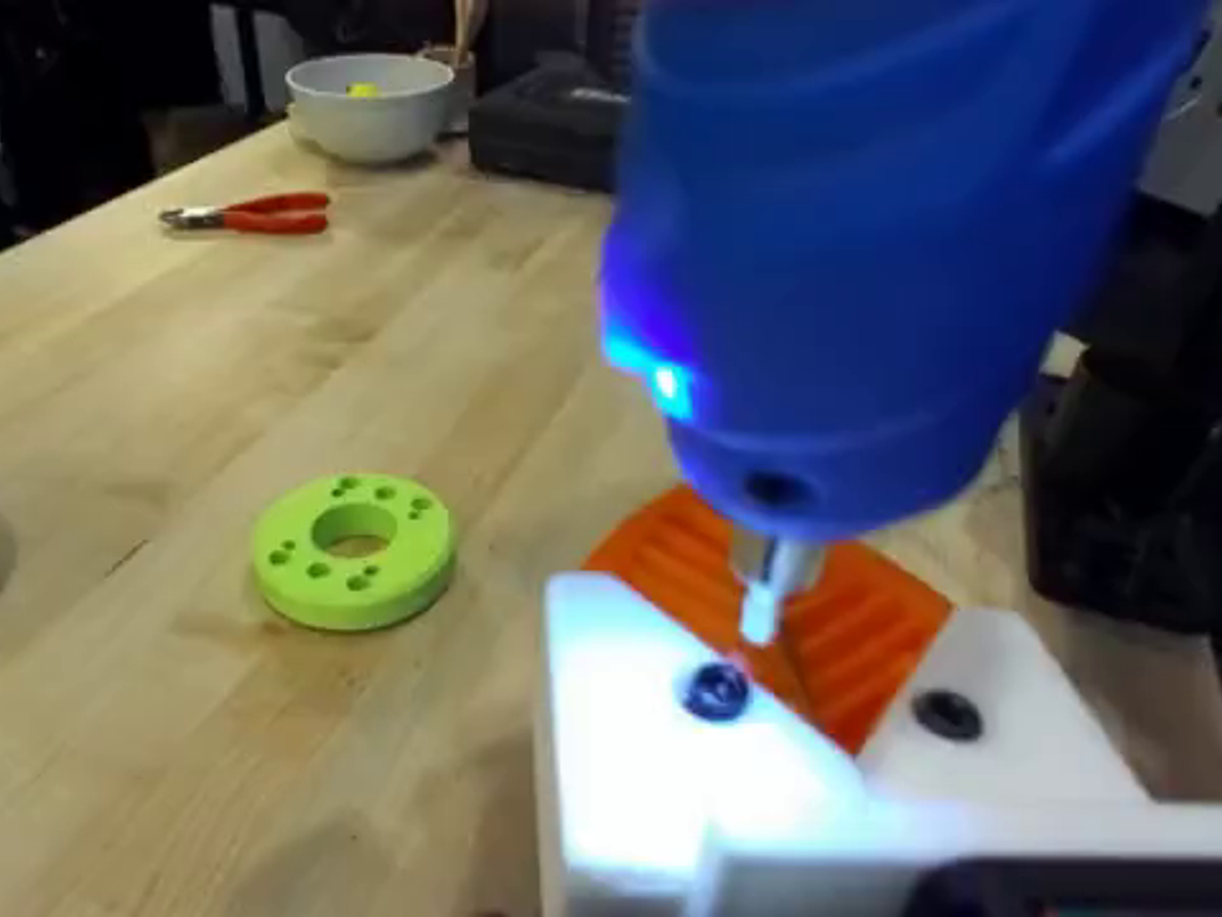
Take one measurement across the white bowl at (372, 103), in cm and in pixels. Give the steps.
True span ≈ 14.4 cm
Edges: (288, 109), (451, 109)
Apparent span = 451 - 288 = 163 px
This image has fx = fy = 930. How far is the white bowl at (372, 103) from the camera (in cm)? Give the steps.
Distance from the camera = focal length × true span / apparent span = 930 × 14.4 / 163 = 82.2 cm
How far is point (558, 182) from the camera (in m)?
0.817
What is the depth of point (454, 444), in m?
0.499
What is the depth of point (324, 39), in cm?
176.4
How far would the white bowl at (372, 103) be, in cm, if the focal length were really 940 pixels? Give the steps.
Distance from the camera = focal length × true span / apparent span = 940 × 14.4 / 163 = 83.0 cm
